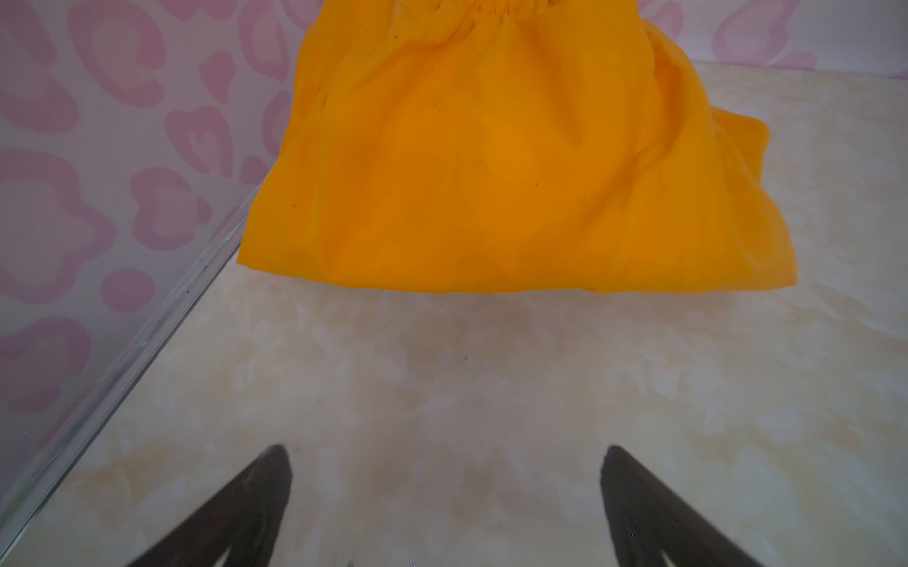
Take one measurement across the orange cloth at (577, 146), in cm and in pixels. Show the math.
Real size ≈ 28.3 cm
Edges: (282, 146), (765, 146)
Size in pixels = 765 - 282 = 483 px
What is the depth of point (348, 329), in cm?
19.8
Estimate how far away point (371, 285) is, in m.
0.173
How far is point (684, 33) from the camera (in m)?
0.312
